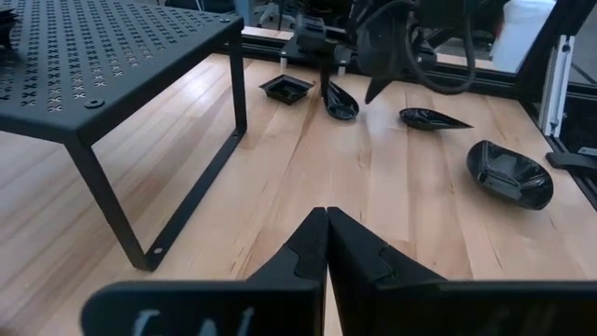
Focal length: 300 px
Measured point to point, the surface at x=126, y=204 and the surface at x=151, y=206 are 1.0 inches apart.
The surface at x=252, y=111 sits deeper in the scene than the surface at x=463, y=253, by 6.3 inches.
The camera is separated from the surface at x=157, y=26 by 10.4 inches.
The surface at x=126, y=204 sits 11.3 inches from the camera.
